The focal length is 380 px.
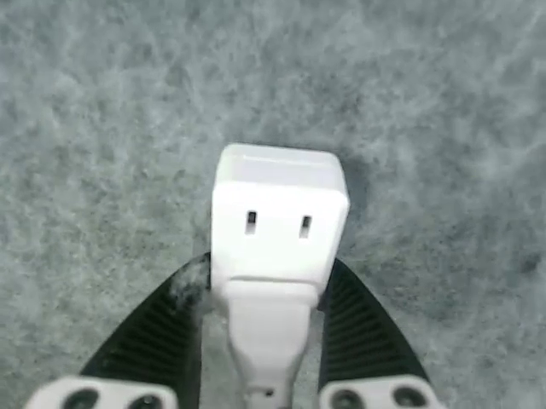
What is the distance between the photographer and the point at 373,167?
0.107 metres

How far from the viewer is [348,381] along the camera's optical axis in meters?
0.081

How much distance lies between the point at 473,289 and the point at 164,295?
9.7cm

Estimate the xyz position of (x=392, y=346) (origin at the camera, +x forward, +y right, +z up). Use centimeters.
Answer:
(8.9, 2.6, -3.3)

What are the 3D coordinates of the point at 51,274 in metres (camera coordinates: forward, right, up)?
(0.121, -0.072, -0.022)

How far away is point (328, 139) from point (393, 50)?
0.086 ft

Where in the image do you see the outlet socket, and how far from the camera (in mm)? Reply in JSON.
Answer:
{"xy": [276, 204], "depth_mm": 86}

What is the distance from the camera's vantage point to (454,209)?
0.113 metres

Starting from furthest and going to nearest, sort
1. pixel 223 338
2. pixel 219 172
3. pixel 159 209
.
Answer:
pixel 223 338
pixel 159 209
pixel 219 172

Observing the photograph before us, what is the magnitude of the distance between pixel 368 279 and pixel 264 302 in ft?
0.138

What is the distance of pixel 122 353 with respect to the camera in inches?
3.19

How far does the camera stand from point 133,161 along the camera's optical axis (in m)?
0.105

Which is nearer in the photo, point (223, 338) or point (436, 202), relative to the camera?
point (436, 202)

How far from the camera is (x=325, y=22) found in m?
0.091

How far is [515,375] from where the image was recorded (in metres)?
0.143

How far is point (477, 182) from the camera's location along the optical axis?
10.9cm

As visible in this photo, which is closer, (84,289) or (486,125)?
(486,125)

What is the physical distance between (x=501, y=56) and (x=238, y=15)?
6.4 cm
